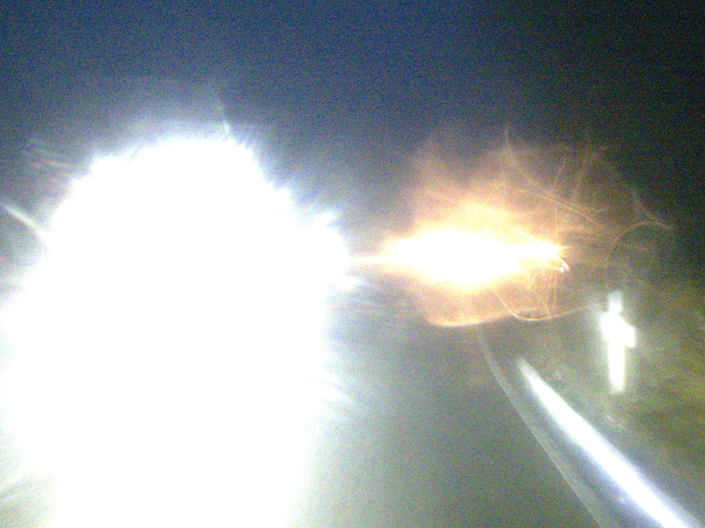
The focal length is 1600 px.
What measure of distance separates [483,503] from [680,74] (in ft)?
49.8

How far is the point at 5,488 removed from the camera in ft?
31.6

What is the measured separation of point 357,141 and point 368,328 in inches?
327

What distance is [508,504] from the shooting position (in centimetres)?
946

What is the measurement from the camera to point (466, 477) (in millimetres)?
10662

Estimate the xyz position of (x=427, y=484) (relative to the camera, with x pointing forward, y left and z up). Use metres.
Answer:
(10.09, -0.48, -1.38)

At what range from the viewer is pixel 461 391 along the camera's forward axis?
16295 mm

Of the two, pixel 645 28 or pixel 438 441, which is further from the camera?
pixel 645 28

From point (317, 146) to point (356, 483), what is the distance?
61061 millimetres

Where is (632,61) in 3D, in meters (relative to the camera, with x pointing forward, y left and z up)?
(26.49, -4.66, 3.35)

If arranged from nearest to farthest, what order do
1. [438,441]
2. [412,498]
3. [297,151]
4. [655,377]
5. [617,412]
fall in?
1. [412,498]
2. [438,441]
3. [617,412]
4. [655,377]
5. [297,151]

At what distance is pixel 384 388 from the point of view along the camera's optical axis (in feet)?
54.7

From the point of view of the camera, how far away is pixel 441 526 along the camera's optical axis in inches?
340

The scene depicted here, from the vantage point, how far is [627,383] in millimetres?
13802

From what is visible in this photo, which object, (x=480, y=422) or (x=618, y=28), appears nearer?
(x=480, y=422)

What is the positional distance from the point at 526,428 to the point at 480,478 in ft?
10.1

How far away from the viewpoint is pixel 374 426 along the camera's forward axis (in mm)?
13253

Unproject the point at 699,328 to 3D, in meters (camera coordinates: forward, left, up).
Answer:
(16.26, -3.54, -0.65)

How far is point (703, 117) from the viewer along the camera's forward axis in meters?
23.1

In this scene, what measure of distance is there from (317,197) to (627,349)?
57.5 m

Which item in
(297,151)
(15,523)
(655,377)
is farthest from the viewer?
(297,151)

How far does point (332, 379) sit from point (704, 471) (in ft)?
26.0

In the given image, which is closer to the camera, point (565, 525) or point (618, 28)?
point (565, 525)
